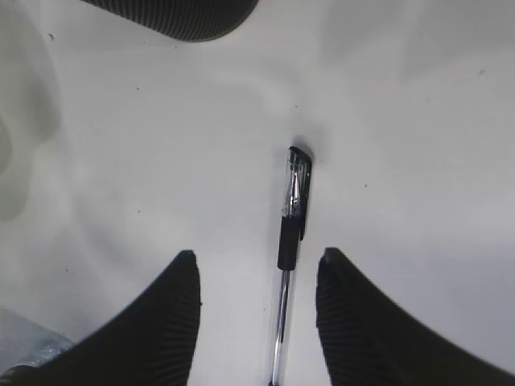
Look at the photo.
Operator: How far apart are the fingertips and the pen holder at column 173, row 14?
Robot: 10.5 centimeters
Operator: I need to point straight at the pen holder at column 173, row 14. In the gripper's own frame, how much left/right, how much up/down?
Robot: left: 3.1 centimeters; up: 6.7 centimeters
